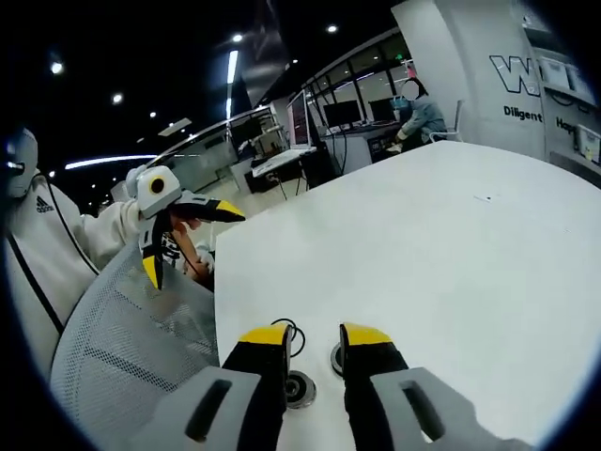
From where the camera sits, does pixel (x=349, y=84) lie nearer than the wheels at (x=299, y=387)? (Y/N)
N
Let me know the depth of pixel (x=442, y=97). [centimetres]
roughly 144.4 centimetres
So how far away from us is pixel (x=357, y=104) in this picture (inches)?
roughly 91.4 inches
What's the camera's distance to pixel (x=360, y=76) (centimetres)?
roughly 296.2 centimetres
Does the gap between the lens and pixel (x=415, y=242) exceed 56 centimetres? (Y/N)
N
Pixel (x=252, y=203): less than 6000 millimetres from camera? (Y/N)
Y
